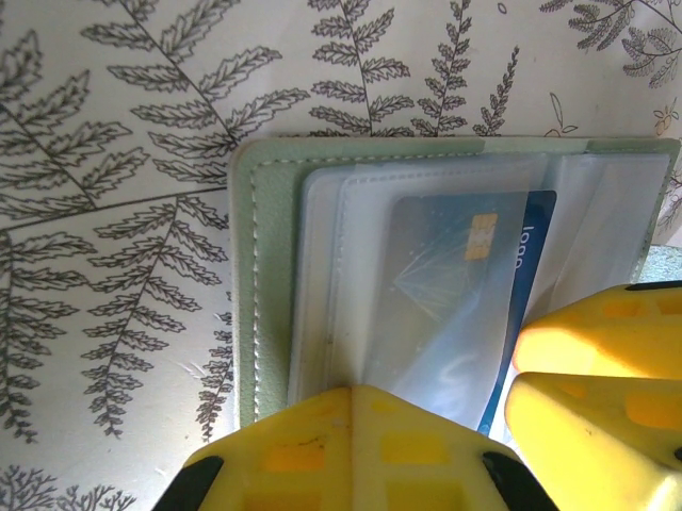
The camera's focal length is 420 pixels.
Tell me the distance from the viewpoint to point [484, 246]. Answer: From the viewpoint of this photo, point [484, 246] is 10.3 cm away.
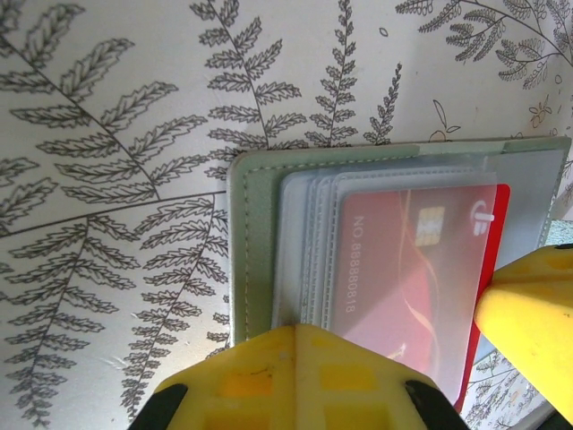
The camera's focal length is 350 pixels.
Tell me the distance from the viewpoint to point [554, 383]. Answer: From the viewpoint of this photo, point [554, 383] is 9.1 cm away.
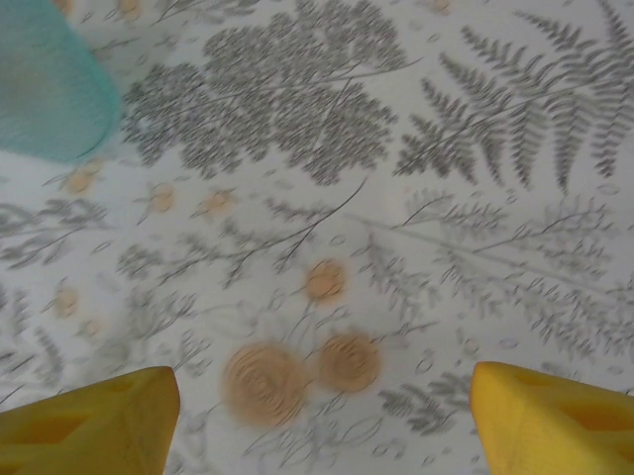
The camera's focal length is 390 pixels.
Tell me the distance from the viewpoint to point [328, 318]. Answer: From the viewpoint of this photo, point [328, 318] is 18.3 cm away.
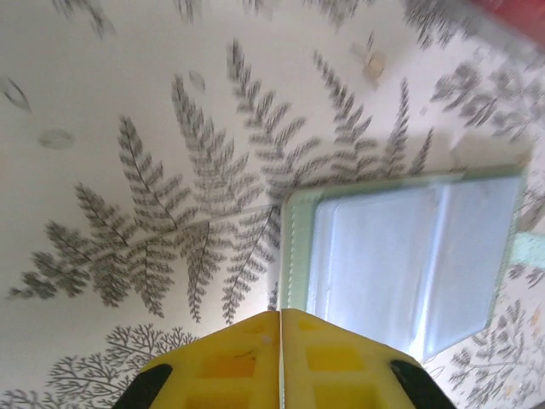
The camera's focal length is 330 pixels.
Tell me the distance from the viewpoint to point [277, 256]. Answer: From the viewpoint of this photo, point [277, 256] is 12.3 cm away.
